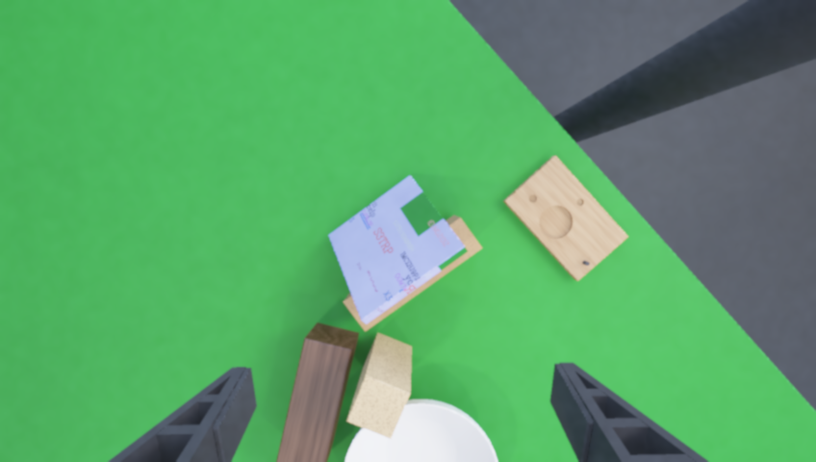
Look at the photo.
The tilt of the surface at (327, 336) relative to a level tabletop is 90 deg.
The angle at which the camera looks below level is 86 deg.
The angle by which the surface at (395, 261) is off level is 50 deg.
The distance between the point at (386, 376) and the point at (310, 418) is 3.9 inches.
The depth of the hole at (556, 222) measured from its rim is 0.2 inches.
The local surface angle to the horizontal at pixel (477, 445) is 42 deg.
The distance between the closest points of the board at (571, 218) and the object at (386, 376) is 6.4 inches.
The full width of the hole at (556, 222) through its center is 1.2 inches.
